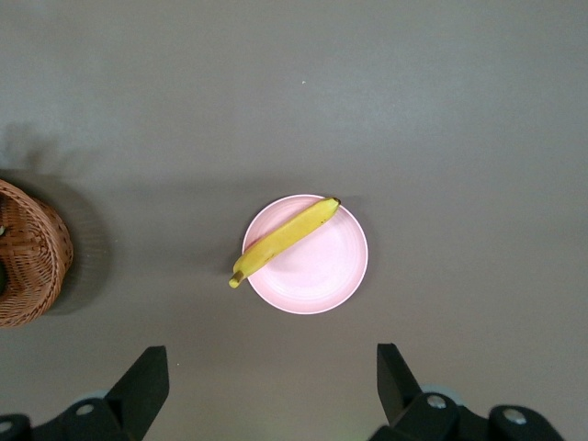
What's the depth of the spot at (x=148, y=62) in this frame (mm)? 520 millimeters.
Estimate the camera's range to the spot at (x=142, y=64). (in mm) 521 millimeters.
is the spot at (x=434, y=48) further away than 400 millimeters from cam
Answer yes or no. Yes.
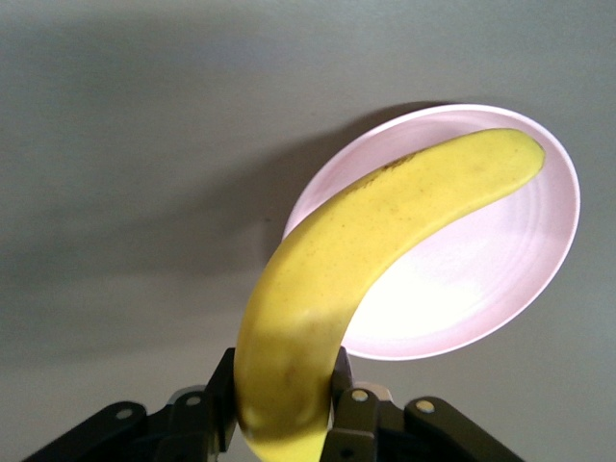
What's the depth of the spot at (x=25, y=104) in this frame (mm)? 191 millimeters.
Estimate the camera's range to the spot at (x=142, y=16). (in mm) 177 millimeters.
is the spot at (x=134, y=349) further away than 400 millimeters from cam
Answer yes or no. No.
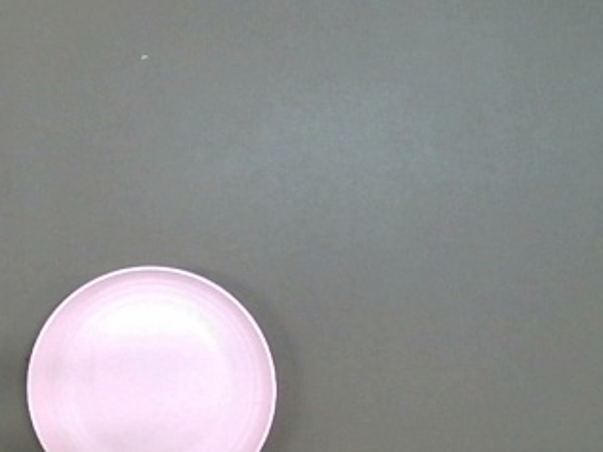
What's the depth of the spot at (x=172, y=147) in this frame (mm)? 586 millimeters.
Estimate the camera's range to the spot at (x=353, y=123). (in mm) 603 millimeters.
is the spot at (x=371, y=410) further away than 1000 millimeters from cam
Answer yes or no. No.
